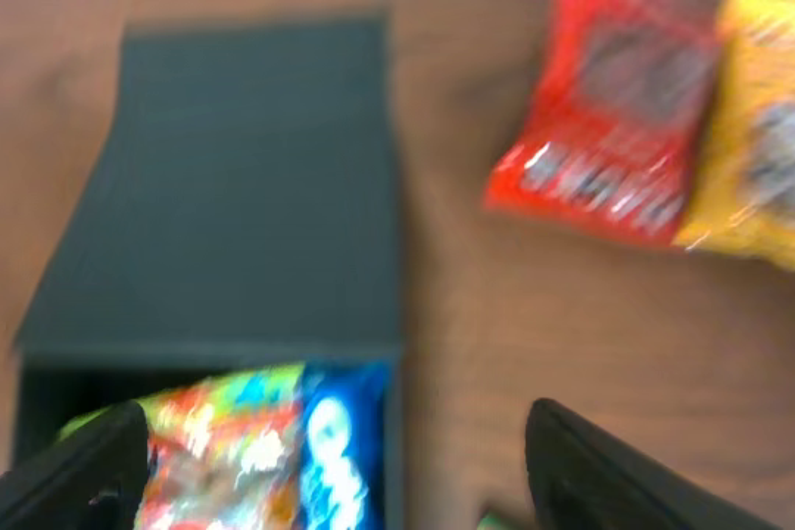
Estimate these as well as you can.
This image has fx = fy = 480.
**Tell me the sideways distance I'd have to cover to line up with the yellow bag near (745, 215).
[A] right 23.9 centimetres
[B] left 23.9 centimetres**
A

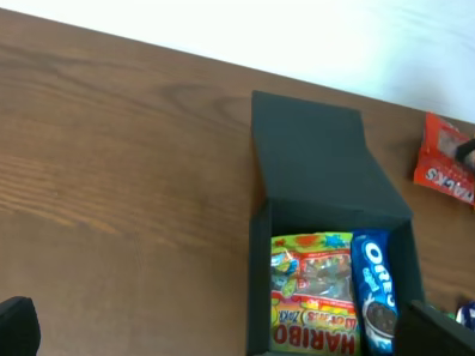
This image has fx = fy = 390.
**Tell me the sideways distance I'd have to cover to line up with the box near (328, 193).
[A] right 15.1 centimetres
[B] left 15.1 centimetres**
A

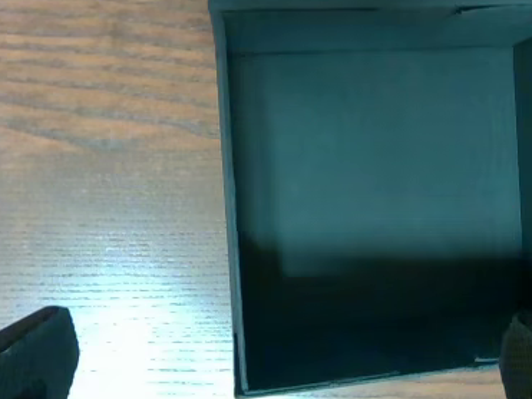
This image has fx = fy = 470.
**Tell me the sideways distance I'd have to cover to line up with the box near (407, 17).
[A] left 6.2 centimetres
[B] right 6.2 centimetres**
B

